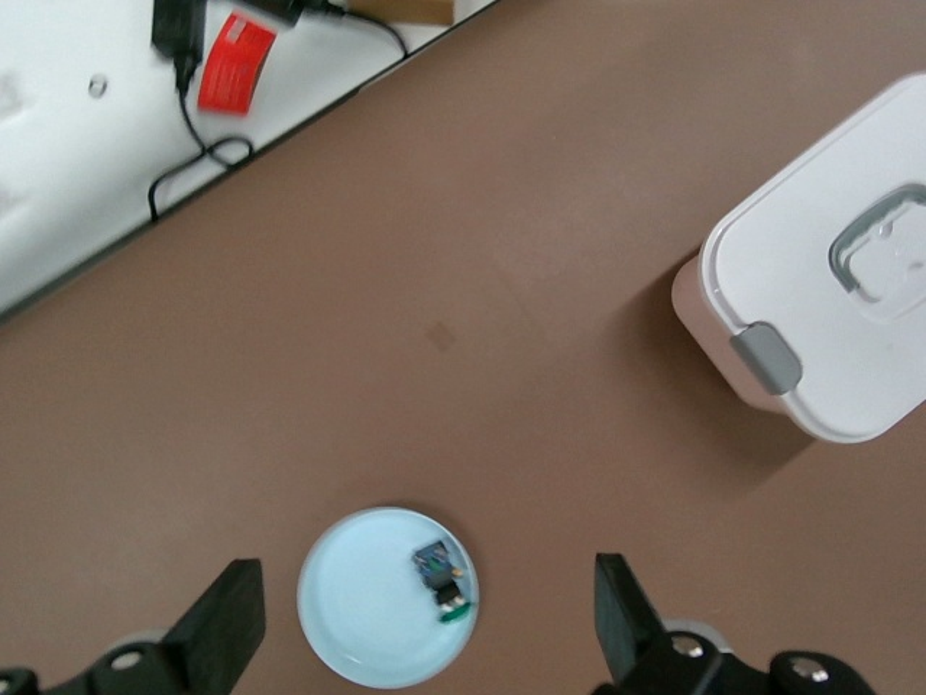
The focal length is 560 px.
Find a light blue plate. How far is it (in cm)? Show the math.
Pixel: (368, 611)
Edge pixels: (307, 558), (467, 638)
Size in pixels = sqrt((467 - 307)^2 + (638 - 558)^2) = 179 px
Actual size: about 18.7 cm
Depth = focal length * actual size / size in pixels = 560 * 18.7 / 179 = 58.5 cm
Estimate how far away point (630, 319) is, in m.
0.63
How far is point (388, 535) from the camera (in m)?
0.60
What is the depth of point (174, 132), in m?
0.59
